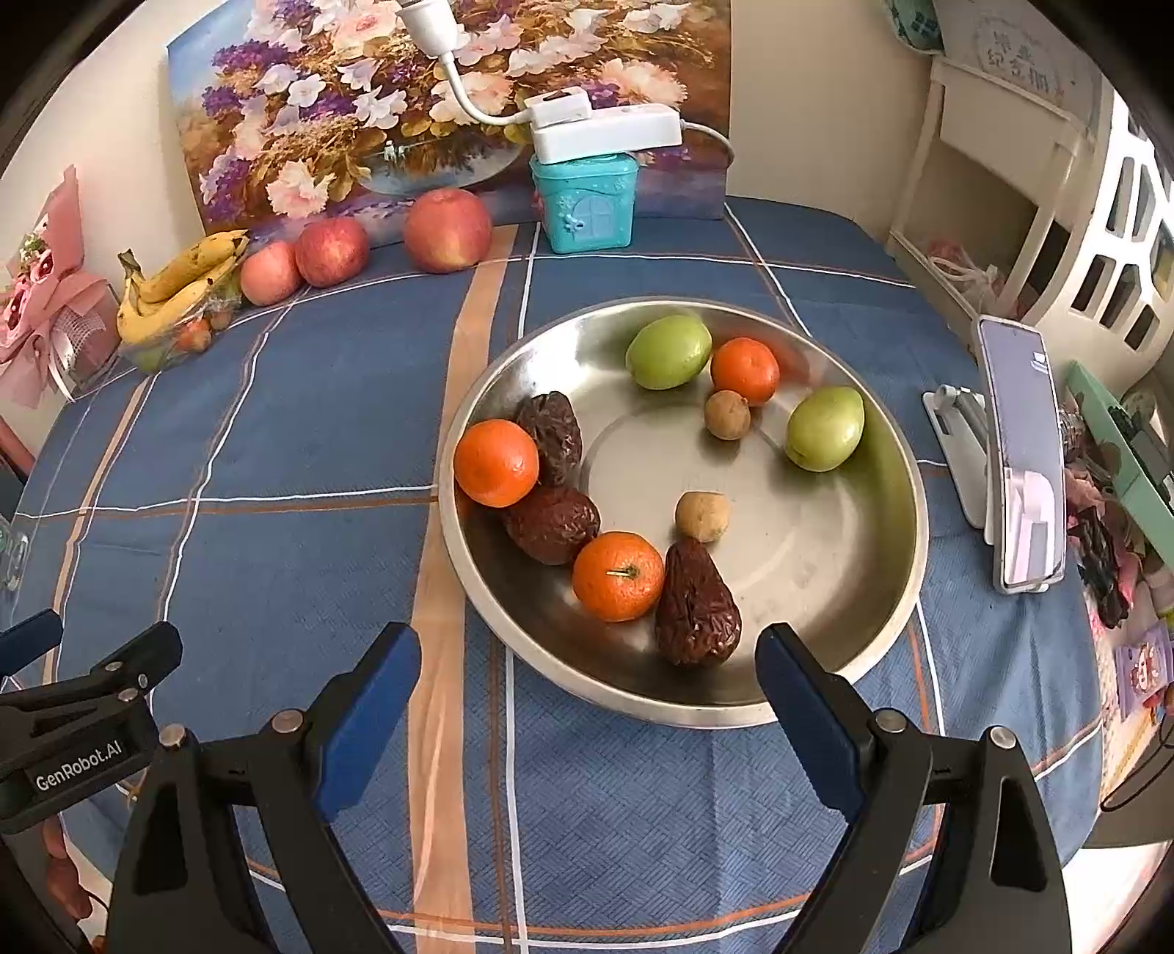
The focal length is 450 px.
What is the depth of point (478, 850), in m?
0.137
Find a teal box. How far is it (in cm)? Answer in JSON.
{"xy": [588, 197], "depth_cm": 29.3}
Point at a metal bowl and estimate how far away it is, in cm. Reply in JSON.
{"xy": [825, 555], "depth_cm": 19.7}
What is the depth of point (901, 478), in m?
0.186
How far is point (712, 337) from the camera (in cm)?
25.2
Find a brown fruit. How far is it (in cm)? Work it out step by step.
Pixel: (552, 525)
Opposite edges: (523, 551), (581, 493)
Size in the image = √((581 - 523)² + (551 - 493)²) = 82 px
True size ≈ 3.4 cm
Distance from the camera = focal length · true size / size in the image = 450 · 3.4 / 82 = 18.7 cm
